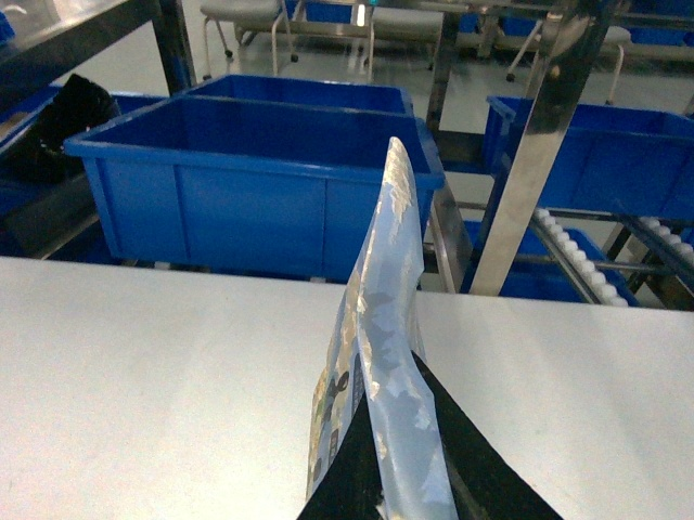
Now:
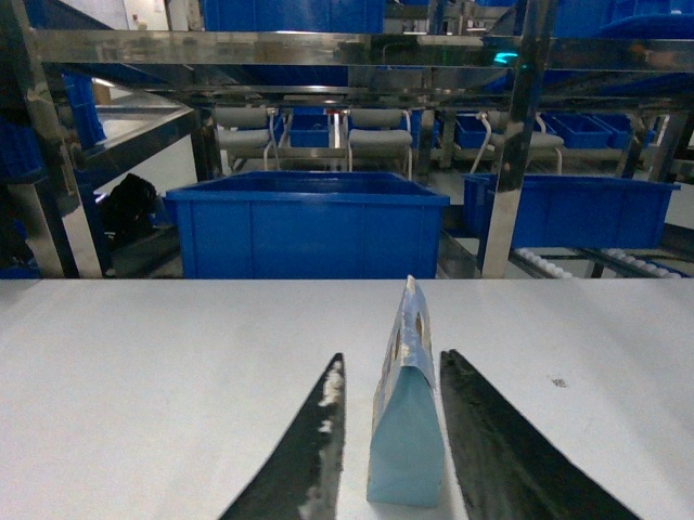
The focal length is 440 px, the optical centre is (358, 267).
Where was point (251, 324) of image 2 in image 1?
[153, 352]
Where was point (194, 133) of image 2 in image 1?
[156, 20]
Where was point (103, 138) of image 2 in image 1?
[12, 35]
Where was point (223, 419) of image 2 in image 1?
out of view
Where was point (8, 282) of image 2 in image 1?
out of view
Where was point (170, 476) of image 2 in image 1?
out of view
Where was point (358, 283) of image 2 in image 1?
[307, 288]
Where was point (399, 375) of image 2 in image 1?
out of view
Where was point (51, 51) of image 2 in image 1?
out of view
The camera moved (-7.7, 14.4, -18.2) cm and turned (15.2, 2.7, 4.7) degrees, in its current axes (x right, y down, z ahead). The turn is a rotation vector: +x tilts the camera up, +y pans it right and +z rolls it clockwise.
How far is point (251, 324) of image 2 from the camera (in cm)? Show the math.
Match in image 1: (153, 352)
Lens distortion: small
With the camera's turn undone = (153, 352) rotated by (-15.2, -2.7, -4.7) degrees = (119, 507)
Shift in y = 507 - 324 = 183 px
Pixels from centre = 507 - 267 = 240 px
Depth = (focal length * move down - pixels from centre * move ahead) / shift = (440 * 14.4 - 240 * (-18.2)) / 183 = (6336 - (-4368)) / 183 = 10704 / 183 = 58.5 cm
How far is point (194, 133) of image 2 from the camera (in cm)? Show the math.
Match in image 1: (156, 20)
Lens distortion: small
With the camera's turn undone = (156, 20) rotated by (-15.2, -2.7, -4.7) degrees = (138, 169)
Shift in x = 138 - 194 = -56 px
Pixels from centre = 138 - 358 = -220 px
Depth = (focal length * move right - pixels from centre * move ahead) / shift = (440 * (-7.7) - (-220) * (-18.2)) / (-56) = (-3388 - 4004) / (-56) = -7392 / (-56) = 132.0 cm
